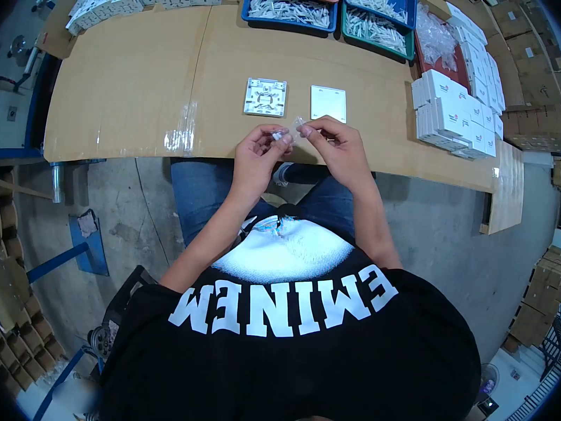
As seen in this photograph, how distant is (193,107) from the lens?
16.55 inches

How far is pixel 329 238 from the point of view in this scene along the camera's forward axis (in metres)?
0.360

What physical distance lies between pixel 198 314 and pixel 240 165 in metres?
0.235

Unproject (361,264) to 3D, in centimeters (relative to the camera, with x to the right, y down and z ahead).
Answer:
(13.9, 9.4, 34.6)

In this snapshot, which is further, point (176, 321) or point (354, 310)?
point (354, 310)

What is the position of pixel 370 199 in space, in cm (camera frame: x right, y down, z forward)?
(14.3, -1.7, 32.0)

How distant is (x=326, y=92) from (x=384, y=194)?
39.84 inches

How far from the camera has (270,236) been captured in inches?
14.07

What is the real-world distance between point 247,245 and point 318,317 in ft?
0.493

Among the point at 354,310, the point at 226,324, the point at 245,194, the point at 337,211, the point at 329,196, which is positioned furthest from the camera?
the point at 329,196

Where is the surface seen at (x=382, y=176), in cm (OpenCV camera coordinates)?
(61.8, -20.2, 119.1)

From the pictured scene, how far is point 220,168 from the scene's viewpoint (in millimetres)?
504

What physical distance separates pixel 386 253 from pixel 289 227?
0.607 feet

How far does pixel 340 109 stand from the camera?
44.7 centimetres

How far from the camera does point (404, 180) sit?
124.1 centimetres

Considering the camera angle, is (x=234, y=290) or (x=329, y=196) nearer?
(x=234, y=290)

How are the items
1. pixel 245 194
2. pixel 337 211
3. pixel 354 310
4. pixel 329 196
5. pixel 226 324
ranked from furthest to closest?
pixel 329 196, pixel 337 211, pixel 245 194, pixel 354 310, pixel 226 324

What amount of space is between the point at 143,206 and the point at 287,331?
1.205m

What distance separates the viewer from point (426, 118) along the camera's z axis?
0.423m

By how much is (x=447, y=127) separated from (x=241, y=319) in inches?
22.58

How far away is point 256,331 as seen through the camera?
237 mm

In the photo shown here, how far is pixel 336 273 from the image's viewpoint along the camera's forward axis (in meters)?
0.328

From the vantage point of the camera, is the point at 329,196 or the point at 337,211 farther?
the point at 329,196
